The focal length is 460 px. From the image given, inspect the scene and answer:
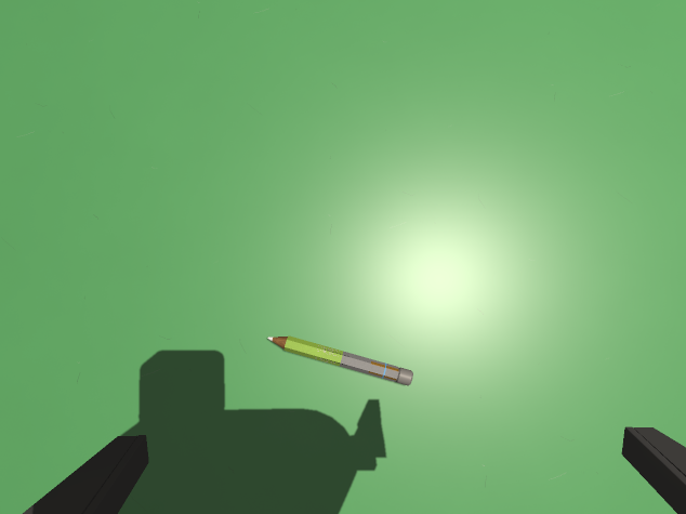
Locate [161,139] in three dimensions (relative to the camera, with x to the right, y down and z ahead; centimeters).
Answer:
(-11.9, -7.7, 29.9)

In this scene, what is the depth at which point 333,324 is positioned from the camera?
0.284 metres

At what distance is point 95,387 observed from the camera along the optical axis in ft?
0.908

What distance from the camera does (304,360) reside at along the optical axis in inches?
11.07

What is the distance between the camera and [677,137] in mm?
305

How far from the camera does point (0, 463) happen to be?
0.886 feet

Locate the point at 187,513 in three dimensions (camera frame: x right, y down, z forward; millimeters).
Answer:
(-89, 147, 268)

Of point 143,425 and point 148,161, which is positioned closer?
point 143,425

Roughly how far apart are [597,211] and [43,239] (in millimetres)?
354

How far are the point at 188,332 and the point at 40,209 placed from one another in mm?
125

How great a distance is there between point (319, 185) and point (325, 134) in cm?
3.5

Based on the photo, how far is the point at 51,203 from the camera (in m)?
0.292

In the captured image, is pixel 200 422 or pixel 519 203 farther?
pixel 519 203

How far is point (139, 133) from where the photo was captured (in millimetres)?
299

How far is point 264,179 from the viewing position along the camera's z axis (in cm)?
29.7

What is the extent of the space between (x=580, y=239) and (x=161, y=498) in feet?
0.981

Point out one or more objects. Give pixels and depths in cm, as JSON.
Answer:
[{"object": "pencil", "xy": [344, 359], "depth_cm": 27.3}]
